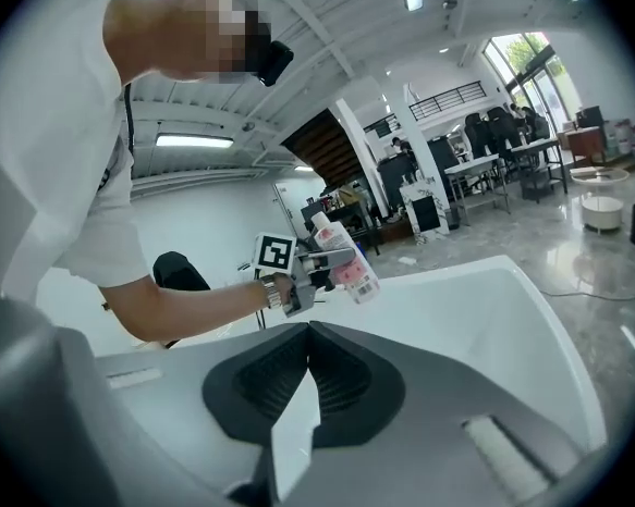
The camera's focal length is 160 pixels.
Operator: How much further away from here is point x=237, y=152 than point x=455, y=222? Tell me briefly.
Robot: Estimated 1.13 metres.
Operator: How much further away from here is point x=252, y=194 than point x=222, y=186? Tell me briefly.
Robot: Estimated 0.65 metres.
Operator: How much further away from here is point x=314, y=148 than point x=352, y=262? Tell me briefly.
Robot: Estimated 3.12 metres.
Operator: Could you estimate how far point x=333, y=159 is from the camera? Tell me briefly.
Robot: Point x=333, y=159 sits about 3.91 metres away.
